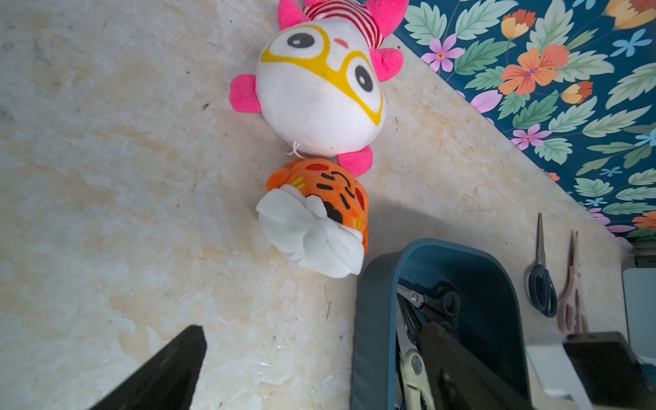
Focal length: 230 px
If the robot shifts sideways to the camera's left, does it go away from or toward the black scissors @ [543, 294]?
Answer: away from
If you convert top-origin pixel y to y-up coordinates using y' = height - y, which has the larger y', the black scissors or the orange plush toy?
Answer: the orange plush toy
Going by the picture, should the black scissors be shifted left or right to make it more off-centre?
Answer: right
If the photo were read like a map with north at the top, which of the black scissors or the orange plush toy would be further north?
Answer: the orange plush toy
